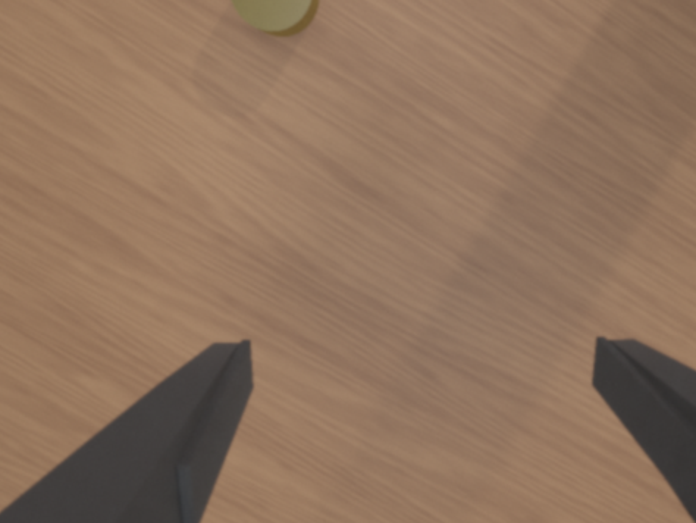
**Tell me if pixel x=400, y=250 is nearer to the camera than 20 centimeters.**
no

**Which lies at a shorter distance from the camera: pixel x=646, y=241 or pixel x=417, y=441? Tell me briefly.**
Pixel x=646, y=241 is closer.

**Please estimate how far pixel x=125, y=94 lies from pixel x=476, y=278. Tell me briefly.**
Estimated: 21.3 centimeters.

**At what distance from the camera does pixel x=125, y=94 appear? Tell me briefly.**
About 29.1 centimeters from the camera.

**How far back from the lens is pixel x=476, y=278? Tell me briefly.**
Its depth is about 30.7 centimeters.

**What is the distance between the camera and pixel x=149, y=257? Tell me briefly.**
Roughly 31.6 centimeters.

